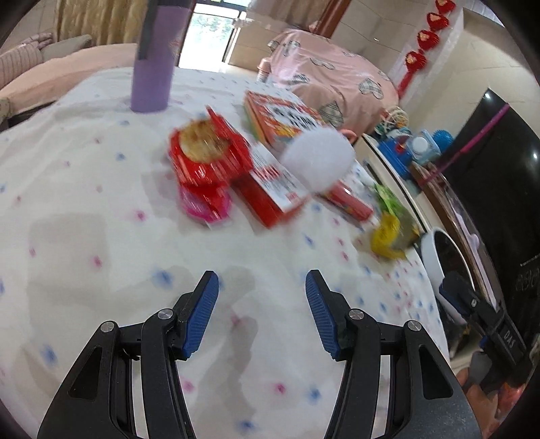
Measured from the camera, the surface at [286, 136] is 25.6 cm away.
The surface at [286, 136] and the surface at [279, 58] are 172.8 cm apart.
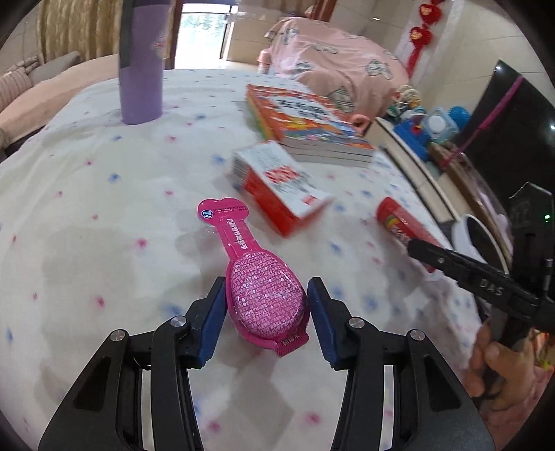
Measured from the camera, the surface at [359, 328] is 6.9 cm away.
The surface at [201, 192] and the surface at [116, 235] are 8.1 cm apart.
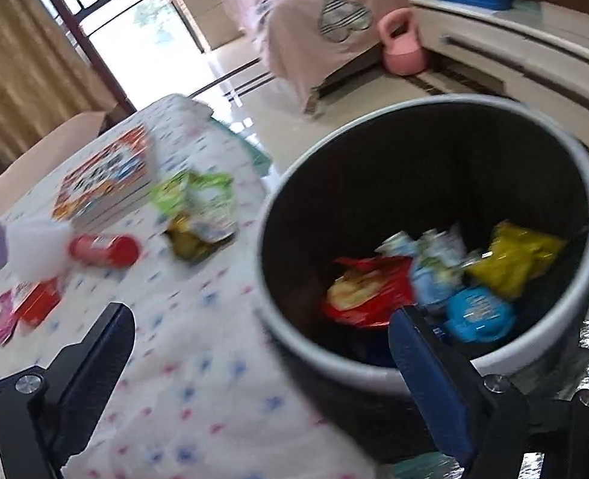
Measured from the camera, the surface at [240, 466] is 15.4 cm away.
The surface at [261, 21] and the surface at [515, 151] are 139.3 cm apart.
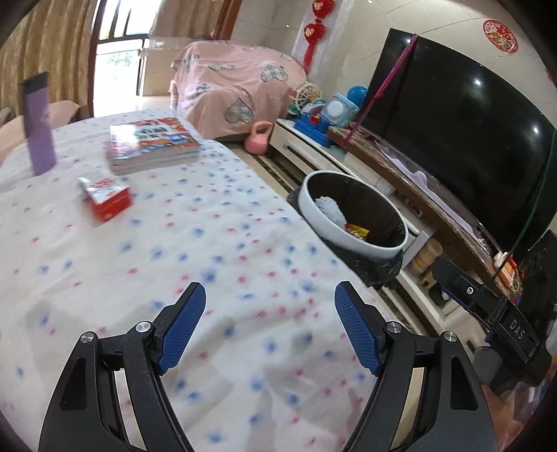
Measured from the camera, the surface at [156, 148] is 30.4 cm away.
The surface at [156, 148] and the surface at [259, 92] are 123.7 cm apart.
